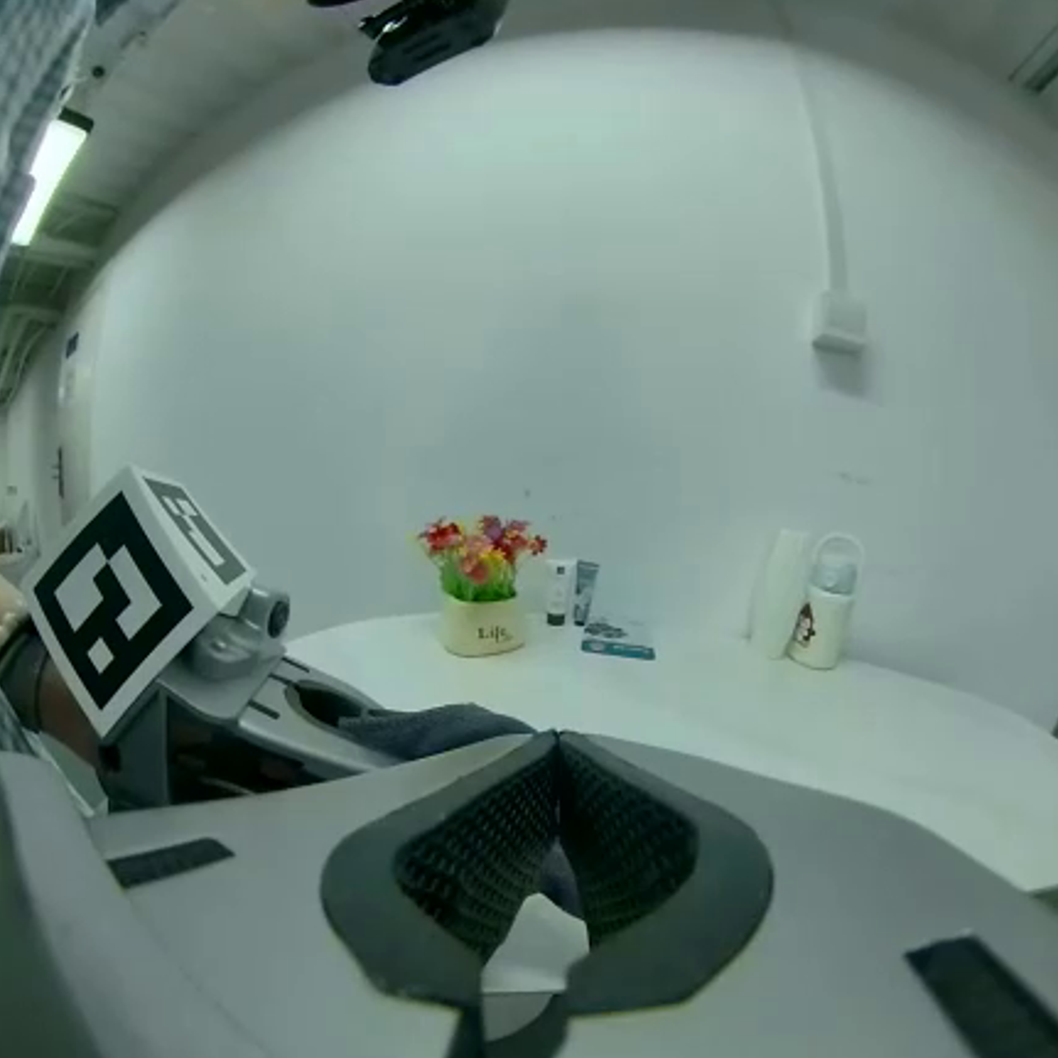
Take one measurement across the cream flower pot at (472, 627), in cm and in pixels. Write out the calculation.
Real span ~ 11.9 cm
Edges: (440, 624), (523, 630)
Span in pixels = sqrt((523 - 440)**2 + (630 - 624)**2) = 83 px
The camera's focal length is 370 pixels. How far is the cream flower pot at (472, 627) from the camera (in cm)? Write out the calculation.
Depth = focal length * real span / span in pixels = 370 * 11.9 / 83 = 53.0 cm
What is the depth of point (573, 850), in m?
0.093
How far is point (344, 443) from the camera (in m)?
0.726
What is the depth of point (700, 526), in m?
0.622
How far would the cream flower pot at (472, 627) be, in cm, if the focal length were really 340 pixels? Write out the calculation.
Depth = focal length * real span / span in pixels = 340 * 11.9 / 83 = 48.7 cm
